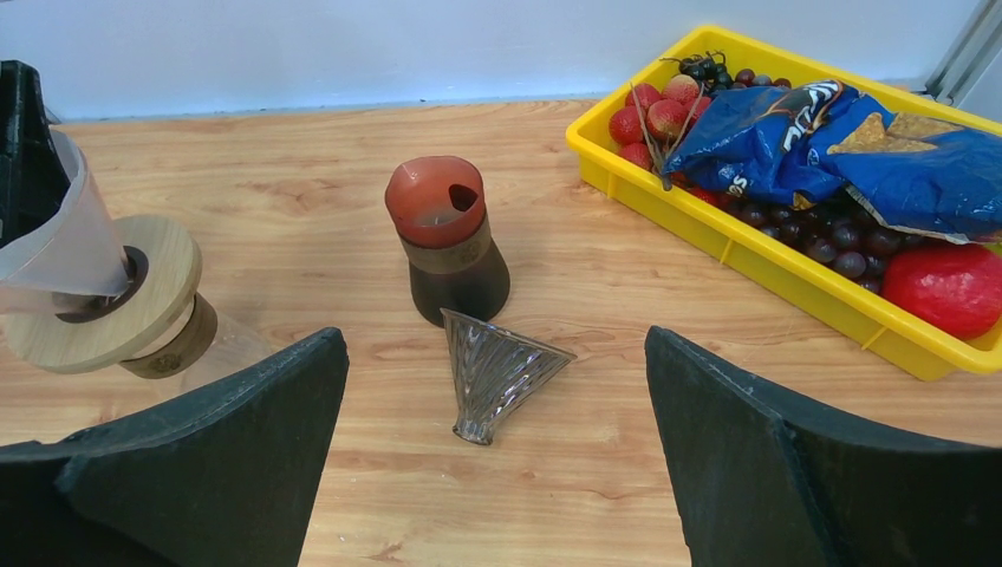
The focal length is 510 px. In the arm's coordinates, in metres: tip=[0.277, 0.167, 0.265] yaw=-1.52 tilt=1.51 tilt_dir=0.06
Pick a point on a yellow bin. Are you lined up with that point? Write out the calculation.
Yellow bin: pixel (853, 310)
Where the gripper would land if it went straight down: (531, 518)
Offset right in the picture ≈ 0.248 m
Offset up in the picture ≈ 0.133 m
Picture right, in the arm's axes = (cos(yaw), sin(yaw)) = (cos(-1.52), sin(-1.52)) = (0.051, -0.999)
Picture up, in the arm's axes = (-sin(yaw), cos(yaw)) = (0.999, 0.051)
Move = offset right × picture right + offset up × picture up = 0.248 × (0.051, -0.999) + 0.133 × (0.999, 0.051) = (0.146, -0.241) m
Target = tip + move = (0.277, 0.167) + (0.146, -0.241) = (0.423, -0.074) m
Distance to move = √(0.146² + (-0.241)²) = 0.282 m
Lined up (within 0.02 m)? 0.282 ≥ 0.02, so no
